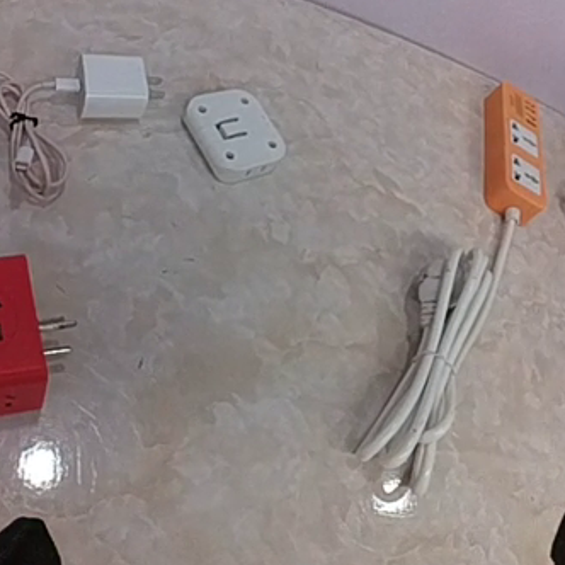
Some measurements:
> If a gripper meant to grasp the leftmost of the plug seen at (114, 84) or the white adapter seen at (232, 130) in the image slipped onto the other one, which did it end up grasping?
the white adapter
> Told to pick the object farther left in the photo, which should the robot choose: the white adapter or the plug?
the plug
